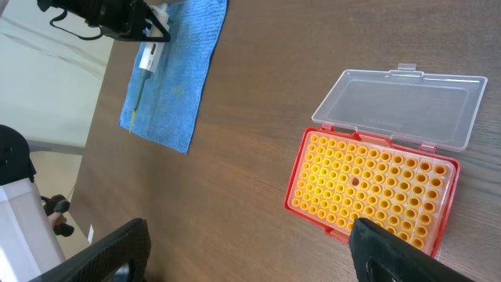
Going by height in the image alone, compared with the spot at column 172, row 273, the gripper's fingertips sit higher.
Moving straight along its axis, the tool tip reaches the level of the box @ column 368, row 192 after 98 mm.
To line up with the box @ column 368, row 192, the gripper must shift right.
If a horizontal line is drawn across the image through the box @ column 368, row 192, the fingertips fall below it.
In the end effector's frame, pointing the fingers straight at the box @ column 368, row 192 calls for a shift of 96 mm to the right and 58 mm down.
